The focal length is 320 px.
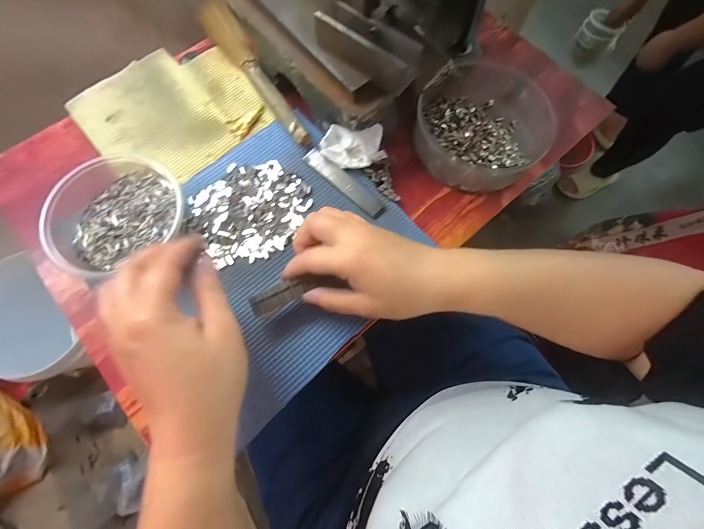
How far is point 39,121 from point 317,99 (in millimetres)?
511

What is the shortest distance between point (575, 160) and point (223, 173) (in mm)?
1416

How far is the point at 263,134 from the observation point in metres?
0.36

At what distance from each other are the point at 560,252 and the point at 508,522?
0.20 meters

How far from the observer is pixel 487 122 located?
0.37 meters

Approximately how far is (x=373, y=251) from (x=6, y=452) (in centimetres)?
88.8

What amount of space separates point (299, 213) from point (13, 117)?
52.8cm

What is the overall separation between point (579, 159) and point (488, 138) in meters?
1.20

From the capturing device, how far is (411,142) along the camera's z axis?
1.188 feet

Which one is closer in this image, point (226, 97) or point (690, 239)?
point (226, 97)

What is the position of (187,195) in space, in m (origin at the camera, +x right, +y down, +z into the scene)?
(-0.166, -0.069, 0.326)

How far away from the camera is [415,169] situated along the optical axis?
0.36 metres

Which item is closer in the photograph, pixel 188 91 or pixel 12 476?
pixel 188 91

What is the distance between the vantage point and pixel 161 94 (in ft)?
1.20

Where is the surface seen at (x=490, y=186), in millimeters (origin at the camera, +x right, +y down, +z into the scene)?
(147, -83, 343)

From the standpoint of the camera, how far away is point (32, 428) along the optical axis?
0.67 m

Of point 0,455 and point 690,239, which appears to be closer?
point 0,455

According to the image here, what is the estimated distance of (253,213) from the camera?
31.6cm

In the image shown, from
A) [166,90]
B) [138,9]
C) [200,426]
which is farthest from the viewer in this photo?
[138,9]

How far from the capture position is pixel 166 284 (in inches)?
7.73

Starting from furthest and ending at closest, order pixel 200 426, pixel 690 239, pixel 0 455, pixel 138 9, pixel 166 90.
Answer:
1. pixel 690 239
2. pixel 0 455
3. pixel 138 9
4. pixel 166 90
5. pixel 200 426

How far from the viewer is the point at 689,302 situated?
24.7cm

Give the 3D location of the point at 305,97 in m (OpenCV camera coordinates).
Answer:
(-0.048, -0.170, 0.331)
